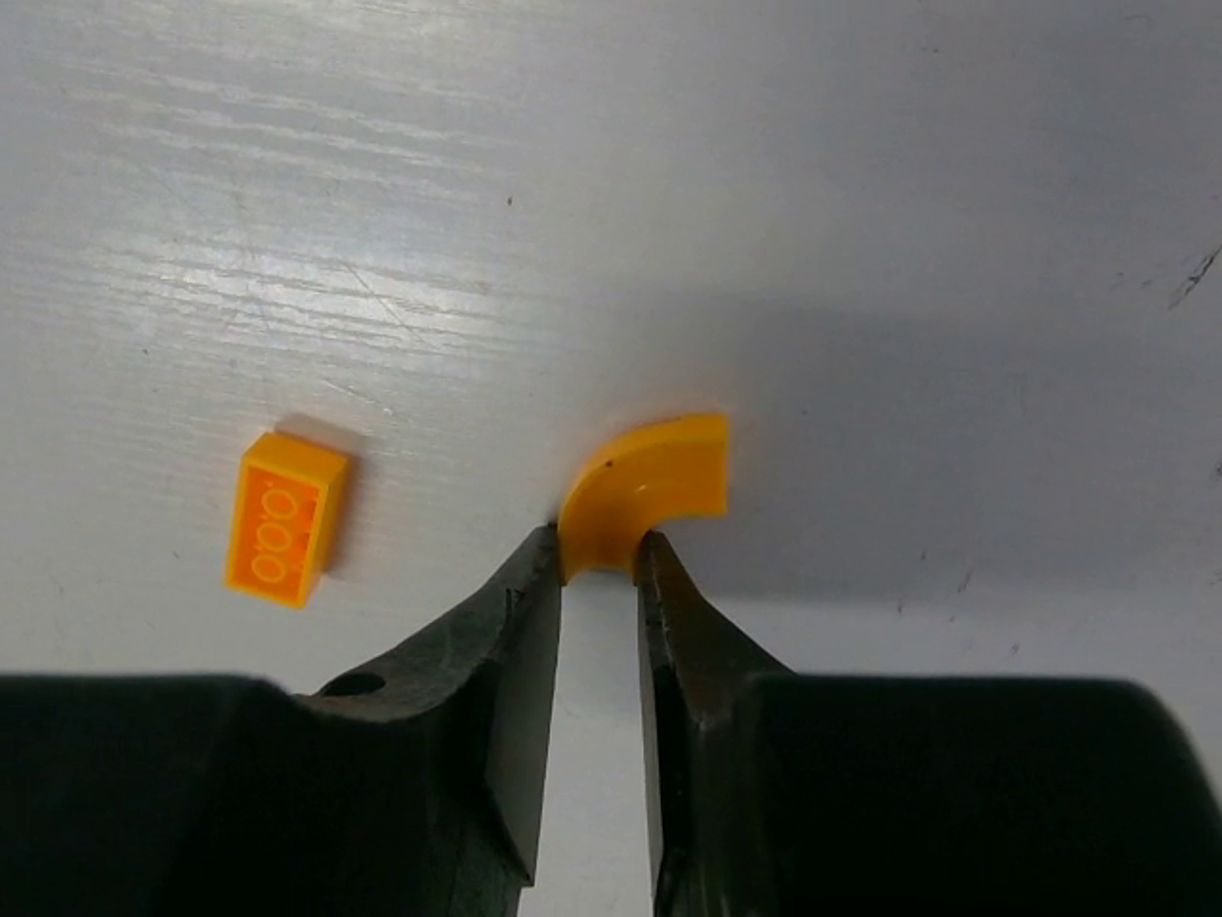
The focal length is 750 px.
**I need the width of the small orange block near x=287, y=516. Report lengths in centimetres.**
1.9 centimetres

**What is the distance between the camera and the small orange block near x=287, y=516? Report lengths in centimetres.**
13.7 centimetres

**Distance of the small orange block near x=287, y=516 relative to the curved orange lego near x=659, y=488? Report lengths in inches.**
2.7 inches

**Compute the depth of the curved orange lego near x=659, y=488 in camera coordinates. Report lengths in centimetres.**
13.5 centimetres

